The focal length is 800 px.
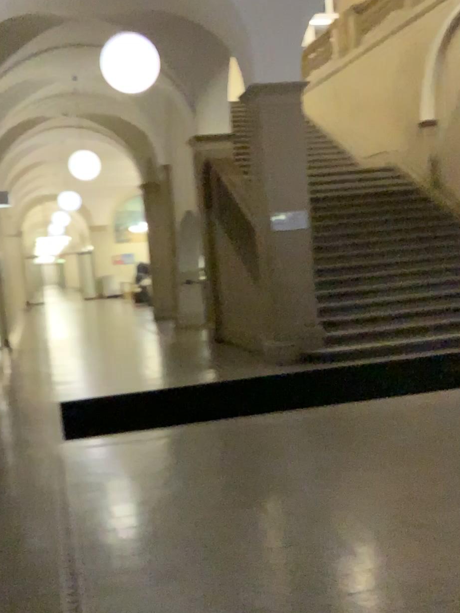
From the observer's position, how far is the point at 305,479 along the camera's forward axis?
490cm

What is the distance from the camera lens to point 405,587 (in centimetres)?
314

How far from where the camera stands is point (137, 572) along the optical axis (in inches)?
137

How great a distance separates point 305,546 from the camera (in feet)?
12.1
